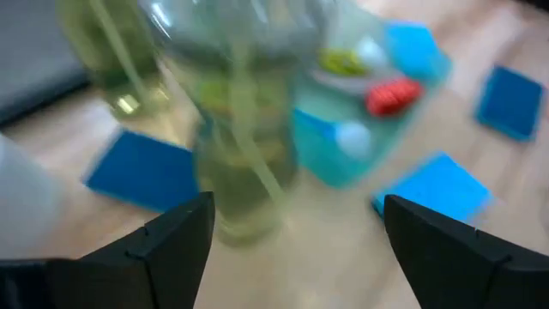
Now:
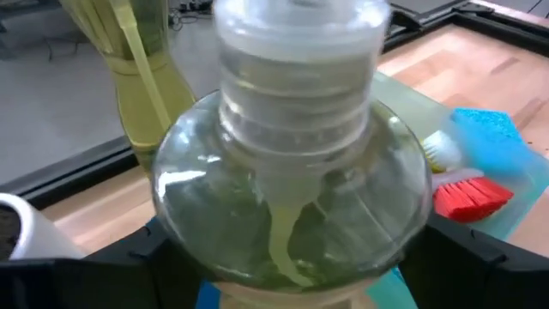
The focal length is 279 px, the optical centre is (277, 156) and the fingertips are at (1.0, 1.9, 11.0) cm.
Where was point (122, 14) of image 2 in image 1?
out of view
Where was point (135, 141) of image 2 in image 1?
[91, 61]
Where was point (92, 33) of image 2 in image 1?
out of view
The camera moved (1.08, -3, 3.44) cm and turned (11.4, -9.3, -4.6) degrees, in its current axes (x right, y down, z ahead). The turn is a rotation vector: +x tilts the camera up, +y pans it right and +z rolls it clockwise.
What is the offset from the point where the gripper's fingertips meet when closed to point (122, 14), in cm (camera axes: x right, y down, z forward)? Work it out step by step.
In image 1: out of view, so can't triangulate
Depth by eye ≈ 16.3 cm
Right of the camera ≈ -9.2 cm
Down from the camera ≈ -8.5 cm
Offset = (right, down, depth) - fingertips = (-9.2, -8.5, 16.3) - (1.0, 1.9, 11.0) = (-10.2, -10.4, 5.3) cm
Between the fingers? no
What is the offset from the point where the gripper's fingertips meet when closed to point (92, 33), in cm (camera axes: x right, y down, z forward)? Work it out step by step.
In image 1: out of view, so can't triangulate
Depth by eye ≈ 16.7 cm
Right of the camera ≈ -11.2 cm
Down from the camera ≈ -7.5 cm
Offset = (right, down, depth) - fingertips = (-11.2, -7.5, 16.7) - (1.0, 1.9, 11.0) = (-12.2, -9.4, 5.7) cm
Between the fingers? no
